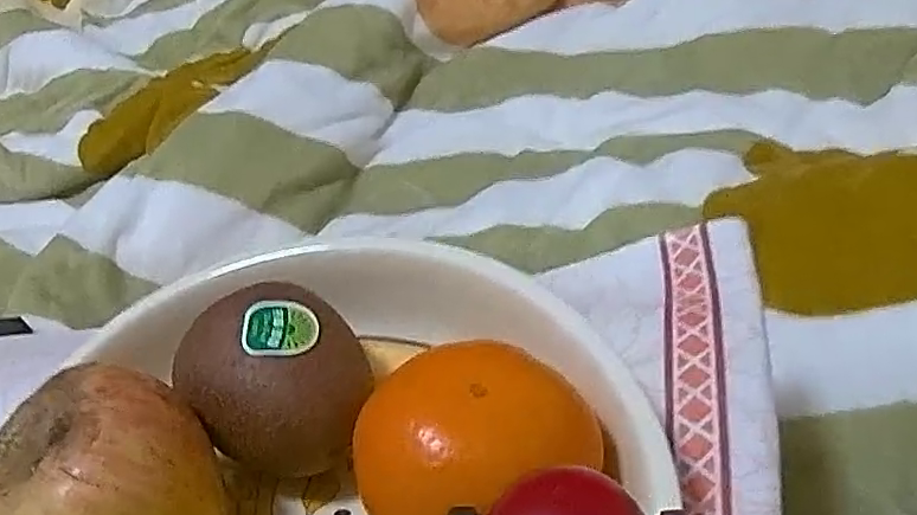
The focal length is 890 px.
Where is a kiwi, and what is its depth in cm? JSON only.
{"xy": [273, 381], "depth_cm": 22.1}
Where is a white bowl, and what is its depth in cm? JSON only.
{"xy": [124, 328], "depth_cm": 25.1}
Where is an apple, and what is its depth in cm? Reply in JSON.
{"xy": [95, 494], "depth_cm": 17.6}
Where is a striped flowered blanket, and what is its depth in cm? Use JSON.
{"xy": [433, 91], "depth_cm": 69.1}
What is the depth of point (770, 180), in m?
0.475
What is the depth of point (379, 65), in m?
0.671
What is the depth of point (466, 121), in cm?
66.5
